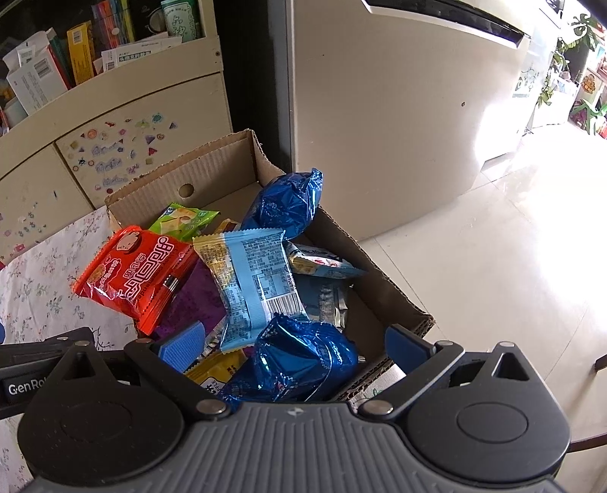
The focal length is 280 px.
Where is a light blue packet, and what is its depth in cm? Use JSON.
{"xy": [254, 281], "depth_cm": 18.5}
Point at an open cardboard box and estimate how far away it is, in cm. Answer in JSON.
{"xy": [213, 167], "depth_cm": 31.5}
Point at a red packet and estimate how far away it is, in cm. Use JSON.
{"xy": [133, 277], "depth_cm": 19.3}
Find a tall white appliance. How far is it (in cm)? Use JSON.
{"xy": [379, 114], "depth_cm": 37.7}
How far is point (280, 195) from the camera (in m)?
0.213
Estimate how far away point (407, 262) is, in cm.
67.1
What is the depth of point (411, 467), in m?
0.038
